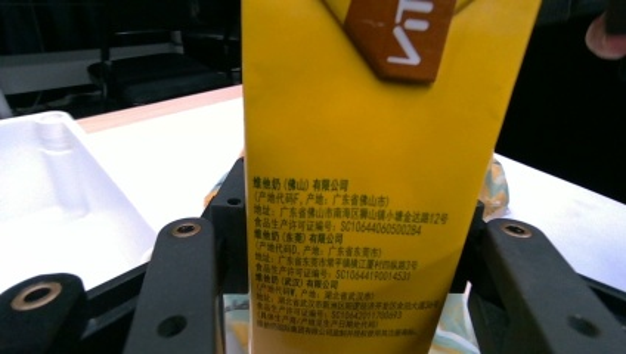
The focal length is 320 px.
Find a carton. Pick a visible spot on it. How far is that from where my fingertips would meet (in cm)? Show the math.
Where the fingertips would meet: pixel (341, 182), depth: about 11.2 cm
Carton: pixel (369, 183), depth: about 6.4 cm
Forward = object depth - fingertip depth = 6.4 - 11.2 = -4.8 cm
Right of the fingertips: about 0.1 cm
Down from the fingertips: about -0.1 cm
Straight-line distance = sqrt(forward^2 + right^2 + down^2) = sqrt((-4.8)^2 + 0.1^2 + (-0.1)^2) = 4.8 cm
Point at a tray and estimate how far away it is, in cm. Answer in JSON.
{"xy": [52, 183], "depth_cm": 24.9}
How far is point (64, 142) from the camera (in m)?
0.23
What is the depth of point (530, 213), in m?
0.34
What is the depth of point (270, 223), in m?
0.07
